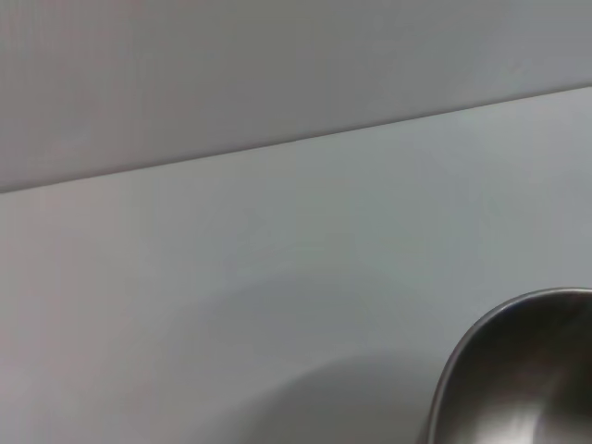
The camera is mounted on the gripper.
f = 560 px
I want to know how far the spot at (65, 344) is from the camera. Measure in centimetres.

Roughly 28 centimetres.

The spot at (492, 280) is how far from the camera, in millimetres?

Roughly 370 millimetres.

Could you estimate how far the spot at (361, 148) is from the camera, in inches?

Roughly 17 inches.

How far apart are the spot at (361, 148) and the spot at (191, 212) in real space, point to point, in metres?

Roughly 0.15 metres.

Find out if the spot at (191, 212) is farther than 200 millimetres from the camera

Yes.

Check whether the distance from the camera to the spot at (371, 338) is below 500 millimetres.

Yes.

